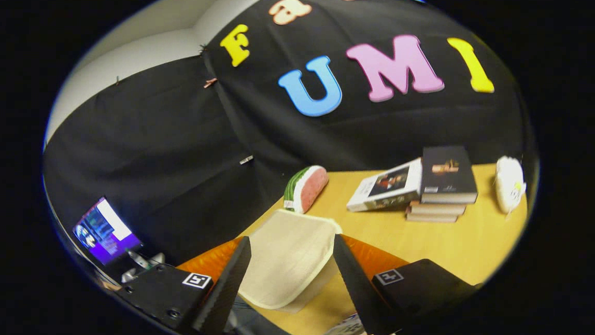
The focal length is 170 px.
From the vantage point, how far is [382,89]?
1.941ft

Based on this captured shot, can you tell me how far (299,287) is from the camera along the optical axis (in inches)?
8.38

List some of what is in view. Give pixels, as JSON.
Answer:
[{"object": "cream cloth panel", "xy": [288, 256]}, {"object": "tabletop", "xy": [475, 235]}]

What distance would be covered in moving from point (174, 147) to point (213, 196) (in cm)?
44.5

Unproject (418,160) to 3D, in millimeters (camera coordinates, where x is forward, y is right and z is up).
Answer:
(471, 411, 29)

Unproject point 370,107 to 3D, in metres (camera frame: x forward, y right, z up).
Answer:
(0.669, 0.329, 0.307)

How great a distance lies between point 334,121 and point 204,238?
1103mm

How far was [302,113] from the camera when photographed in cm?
87.3

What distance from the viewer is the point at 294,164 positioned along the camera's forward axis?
42.60 inches

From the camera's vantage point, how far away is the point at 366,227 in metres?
0.476

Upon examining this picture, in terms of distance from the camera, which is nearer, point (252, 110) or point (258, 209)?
point (252, 110)

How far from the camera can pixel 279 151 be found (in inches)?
43.22

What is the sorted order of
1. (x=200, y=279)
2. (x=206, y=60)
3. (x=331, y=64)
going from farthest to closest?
(x=206, y=60) → (x=331, y=64) → (x=200, y=279)

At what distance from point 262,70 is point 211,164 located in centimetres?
74.7

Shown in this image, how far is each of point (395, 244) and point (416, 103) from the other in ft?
2.045

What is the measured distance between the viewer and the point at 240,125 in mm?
1122

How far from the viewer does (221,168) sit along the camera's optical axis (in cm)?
105.0

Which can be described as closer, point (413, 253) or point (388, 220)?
point (413, 253)
